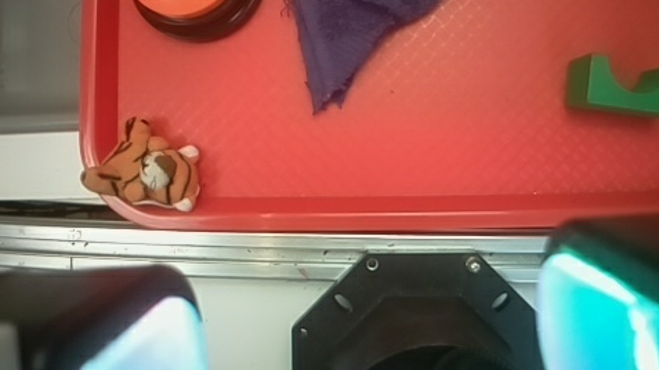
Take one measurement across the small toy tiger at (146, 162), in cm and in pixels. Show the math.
True span ≈ 4.1 cm
Edges: (133, 204), (155, 137)
Apparent span = √((155 - 133)² + (204 - 137)²) = 71 px
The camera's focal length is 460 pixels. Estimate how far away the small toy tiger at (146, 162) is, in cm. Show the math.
Distance = focal length × true span / apparent span = 460 × 4.1 / 71 = 26.6 cm
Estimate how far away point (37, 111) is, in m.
0.288
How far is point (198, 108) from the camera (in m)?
0.288
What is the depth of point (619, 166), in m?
0.290
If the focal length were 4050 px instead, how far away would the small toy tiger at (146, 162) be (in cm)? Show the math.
Distance = focal length × true span / apparent span = 4050 × 4.1 / 71 = 233.9 cm
